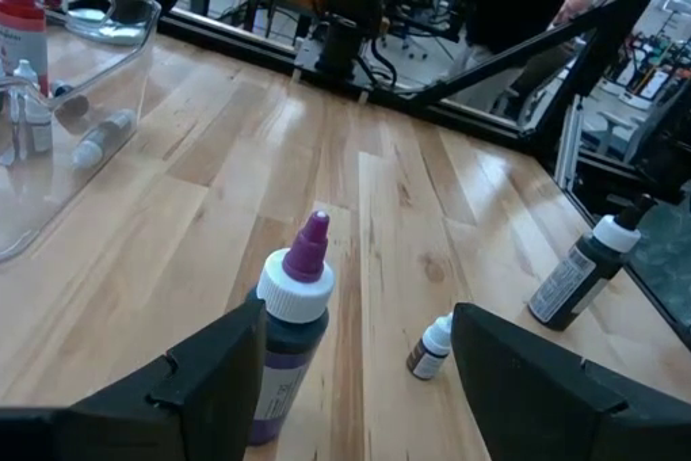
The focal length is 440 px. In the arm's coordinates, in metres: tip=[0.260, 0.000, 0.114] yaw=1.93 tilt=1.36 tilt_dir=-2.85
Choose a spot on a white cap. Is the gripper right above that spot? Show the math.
White cap: pixel (618, 237)
Going straight down, the gripper lands: below the image
Error right in the image ≈ 0.208 m
Error up in the image ≈ 0.181 m
Image right, in the arm's axes = (cos(yaw), sin(yaw)) = (cos(1.93), sin(1.93)) = (-0.352, 0.936)
Image up, in the arm's axes = (-sin(yaw), cos(yaw)) = (-0.936, -0.352)
Move = error right * image right + error up * image up = 0.208 * (-0.352, 0.936) + 0.181 * (-0.936, -0.352) = (-0.243, 0.131) m
New position = tip + move = (0.260, 0.000) + (-0.243, 0.131) = (0.017, 0.131) m
Distance to move = sqrt((-0.243)^2 + 0.131^2) = 0.276 m
Lined up (within 0.02 m)? 0.276 >= 0.02, so no
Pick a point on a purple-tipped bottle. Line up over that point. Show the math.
Purple-tipped bottle: pixel (296, 279)
Going straight down, the gripper lands: below the image
Error right in the image ≈ -0.016 m
Error up in the image ≈ 0.040 m
Image right, in the arm's axes = (cos(yaw), sin(yaw)) = (cos(1.93), sin(1.93)) = (-0.352, 0.936)
Image up, in the arm's axes = (-sin(yaw), cos(yaw)) = (-0.936, -0.352)
Move = error right * image right + error up * image up = -0.016 * (-0.352, 0.936) + 0.040 * (-0.936, -0.352) = (-0.032, -0.029) m
New position = tip + move = (0.260, 0.000) + (-0.032, -0.029) = (0.228, -0.029) m
Distance to move = sqrt((-0.032)^2 + (-0.029)^2) = 0.043 m
Already lined up (within 0.02 m)? 0.043 >= 0.02, so no
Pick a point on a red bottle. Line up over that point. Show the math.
Red bottle: pixel (22, 34)
Going straight down, the gripper lands: below the image
Error right in the image ≈ -0.253 m
Error up in the image ≈ 0.299 m
Image right, in the arm's axes = (cos(yaw), sin(yaw)) = (cos(1.93), sin(1.93)) = (-0.352, 0.936)
Image up, in the arm's axes = (-sin(yaw), cos(yaw)) = (-0.936, -0.352)
Move = error right * image right + error up * image up = -0.253 * (-0.352, 0.936) + 0.299 * (-0.936, -0.352) = (-0.191, -0.342) m
New position = tip + move = (0.260, 0.000) + (-0.191, -0.342) = (0.069, -0.342) m
Distance to move = sqrt((-0.191)^2 + (-0.342)^2) = 0.392 m
Already lined up (within 0.02 m)? 0.392 >= 0.02, so no
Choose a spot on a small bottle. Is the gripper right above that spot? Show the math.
Small bottle: pixel (591, 265)
Going straight down, the gripper lands: below the image
Error right in the image ≈ 0.203 m
Error up in the image ≈ 0.180 m
Image right, in the arm's axes = (cos(yaw), sin(yaw)) = (cos(1.93), sin(1.93)) = (-0.352, 0.936)
Image up, in the arm's axes = (-sin(yaw), cos(yaw)) = (-0.936, -0.352)
Move = error right * image right + error up * image up = 0.203 * (-0.352, 0.936) + 0.180 * (-0.936, -0.352) = (-0.240, 0.127) m
New position = tip + move = (0.260, 0.000) + (-0.240, 0.127) = (0.020, 0.127) m
Distance to move = sqrt((-0.240)^2 + 0.127^2) = 0.272 m
Lined up (within 0.02 m)? 0.272 >= 0.02, so no
